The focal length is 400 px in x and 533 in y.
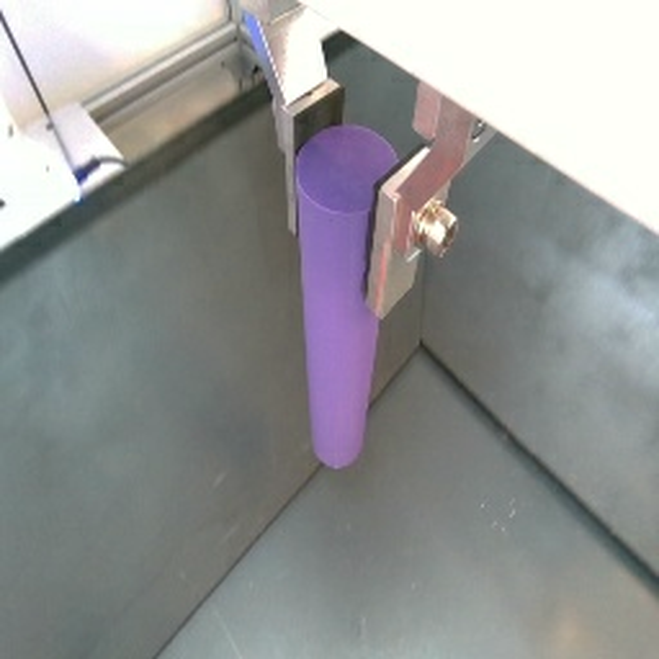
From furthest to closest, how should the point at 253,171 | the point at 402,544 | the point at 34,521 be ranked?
the point at 402,544, the point at 253,171, the point at 34,521

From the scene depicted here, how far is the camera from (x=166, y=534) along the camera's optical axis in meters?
0.283

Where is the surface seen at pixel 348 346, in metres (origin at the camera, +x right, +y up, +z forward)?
(0.012, -0.004, 0.175)

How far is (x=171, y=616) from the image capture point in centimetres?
28.7

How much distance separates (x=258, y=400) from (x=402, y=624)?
0.165 metres

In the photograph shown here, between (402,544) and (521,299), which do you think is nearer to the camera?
(402,544)

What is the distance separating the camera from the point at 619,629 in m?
0.292

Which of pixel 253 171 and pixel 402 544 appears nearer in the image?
pixel 253 171

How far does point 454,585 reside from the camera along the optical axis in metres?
0.307

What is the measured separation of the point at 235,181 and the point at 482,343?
23.8cm

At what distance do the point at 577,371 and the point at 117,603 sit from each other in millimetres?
368

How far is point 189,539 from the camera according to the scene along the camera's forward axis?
0.955 feet

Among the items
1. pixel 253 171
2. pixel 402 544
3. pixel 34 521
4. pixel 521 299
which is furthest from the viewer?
pixel 521 299

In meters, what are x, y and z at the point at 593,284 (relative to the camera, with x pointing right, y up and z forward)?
(0.217, 0.029, 0.319)

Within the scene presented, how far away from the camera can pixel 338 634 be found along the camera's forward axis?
0.967 feet

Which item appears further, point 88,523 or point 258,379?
point 258,379

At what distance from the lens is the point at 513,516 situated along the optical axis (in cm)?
32.9

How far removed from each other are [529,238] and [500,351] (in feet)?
0.252

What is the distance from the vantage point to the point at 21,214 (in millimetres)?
356

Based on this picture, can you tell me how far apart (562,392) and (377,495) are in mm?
166

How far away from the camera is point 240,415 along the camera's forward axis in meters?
0.306

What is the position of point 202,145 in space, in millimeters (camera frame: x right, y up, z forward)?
(-85, 99, 284)

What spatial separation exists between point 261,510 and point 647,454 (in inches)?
11.66
